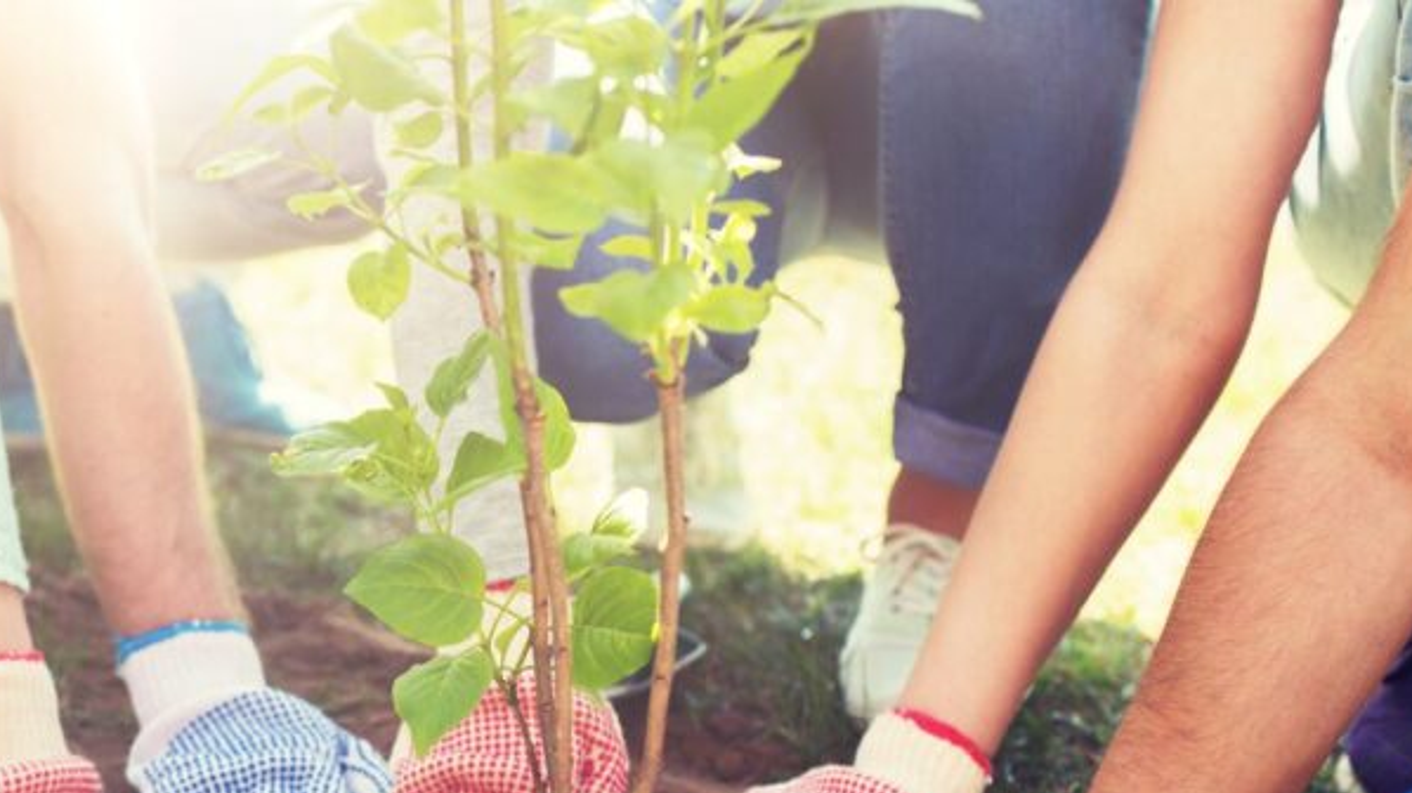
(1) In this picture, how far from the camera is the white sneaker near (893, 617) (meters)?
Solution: around 1.59 m
